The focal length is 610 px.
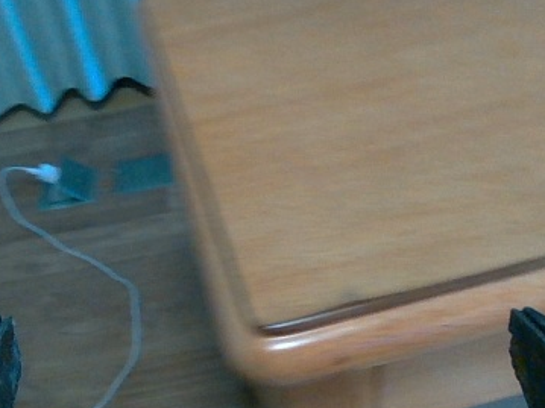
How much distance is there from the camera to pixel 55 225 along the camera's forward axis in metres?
1.155

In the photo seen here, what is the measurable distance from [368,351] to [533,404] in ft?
0.418

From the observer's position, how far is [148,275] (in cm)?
101.7

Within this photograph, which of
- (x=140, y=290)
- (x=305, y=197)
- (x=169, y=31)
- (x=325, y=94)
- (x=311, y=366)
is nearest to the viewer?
(x=311, y=366)

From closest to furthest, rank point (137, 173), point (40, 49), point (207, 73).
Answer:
point (207, 73), point (137, 173), point (40, 49)

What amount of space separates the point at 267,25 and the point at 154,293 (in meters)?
0.619

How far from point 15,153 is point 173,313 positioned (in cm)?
72.3

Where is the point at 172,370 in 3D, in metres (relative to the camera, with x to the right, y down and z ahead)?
(-0.143, 0.238, 0.849)

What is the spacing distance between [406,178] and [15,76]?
4.610 feet

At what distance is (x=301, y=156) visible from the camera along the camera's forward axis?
306mm

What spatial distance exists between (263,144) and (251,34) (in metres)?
0.164

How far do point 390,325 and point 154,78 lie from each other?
0.875 ft

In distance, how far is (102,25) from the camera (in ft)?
4.770

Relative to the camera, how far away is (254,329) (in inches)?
8.79

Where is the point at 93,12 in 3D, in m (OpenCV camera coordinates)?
(-0.432, -0.463, 1.429)

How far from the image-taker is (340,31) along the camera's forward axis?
17.32 inches

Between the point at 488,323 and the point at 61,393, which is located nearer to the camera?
the point at 488,323

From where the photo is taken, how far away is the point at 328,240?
254 mm

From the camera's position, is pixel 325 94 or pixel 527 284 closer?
pixel 527 284

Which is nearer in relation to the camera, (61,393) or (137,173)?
(61,393)

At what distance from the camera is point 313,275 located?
238 mm

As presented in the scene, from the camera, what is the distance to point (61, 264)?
1.058 metres

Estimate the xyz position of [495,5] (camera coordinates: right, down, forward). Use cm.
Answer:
(15.4, -13.9, 44.6)
